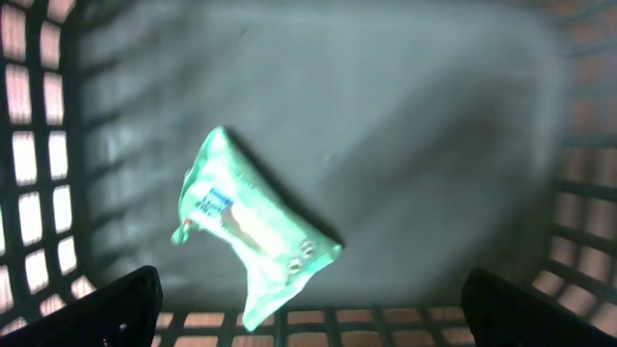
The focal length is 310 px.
the pale green packet forward distance from tips along the gripper's pointing direction: 4.0 inches
lateral move to align with the pale green packet: 2.0 inches to the left
